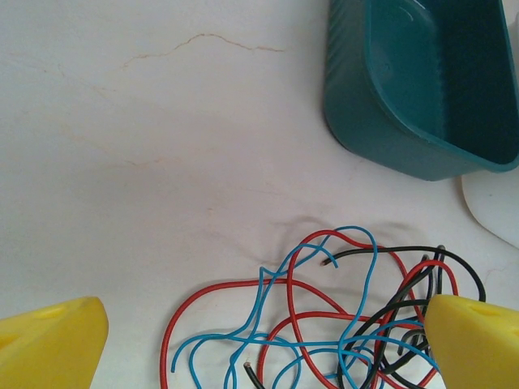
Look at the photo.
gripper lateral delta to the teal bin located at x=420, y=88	right by 16 centimeters
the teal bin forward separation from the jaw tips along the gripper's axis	26 centimeters
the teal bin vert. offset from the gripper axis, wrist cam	up by 3 centimeters
